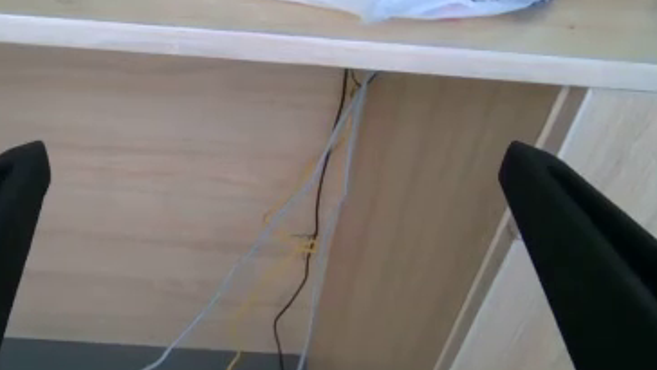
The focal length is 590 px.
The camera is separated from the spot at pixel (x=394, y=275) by 74 centimeters.
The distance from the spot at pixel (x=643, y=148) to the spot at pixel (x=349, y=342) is 58 centimeters.
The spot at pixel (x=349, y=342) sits 93 centimeters from the camera.
